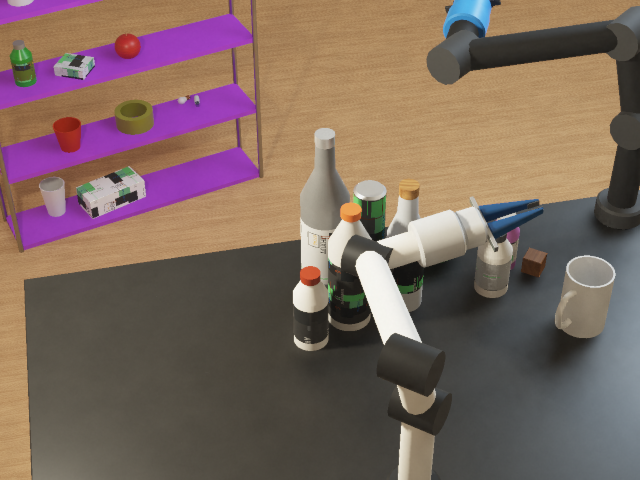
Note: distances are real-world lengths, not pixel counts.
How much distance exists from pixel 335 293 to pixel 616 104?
7.774 ft

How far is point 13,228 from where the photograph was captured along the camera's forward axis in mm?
3331

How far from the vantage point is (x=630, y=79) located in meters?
1.816

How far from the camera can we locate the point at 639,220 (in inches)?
77.53

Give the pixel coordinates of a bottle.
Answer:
(341, 283)

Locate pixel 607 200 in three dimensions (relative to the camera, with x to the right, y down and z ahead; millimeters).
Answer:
(495, -68, 1980)

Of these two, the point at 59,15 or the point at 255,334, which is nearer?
the point at 255,334

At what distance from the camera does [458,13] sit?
1.845 m

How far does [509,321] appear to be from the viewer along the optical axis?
1802 millimetres

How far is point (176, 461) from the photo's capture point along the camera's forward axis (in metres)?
1.591

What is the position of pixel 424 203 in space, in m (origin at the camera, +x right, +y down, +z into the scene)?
(0.312, -0.109, 3.436)

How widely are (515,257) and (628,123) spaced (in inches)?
11.05

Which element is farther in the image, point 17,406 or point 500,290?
point 17,406

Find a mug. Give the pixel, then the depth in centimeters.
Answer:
(585, 301), 172.5 centimeters

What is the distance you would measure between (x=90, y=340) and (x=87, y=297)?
0.099 meters

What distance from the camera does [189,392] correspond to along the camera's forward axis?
1.690 meters

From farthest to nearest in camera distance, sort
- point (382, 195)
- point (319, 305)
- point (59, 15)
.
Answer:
1. point (59, 15)
2. point (382, 195)
3. point (319, 305)

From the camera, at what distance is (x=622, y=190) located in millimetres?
1939

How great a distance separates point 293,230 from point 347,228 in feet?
5.466
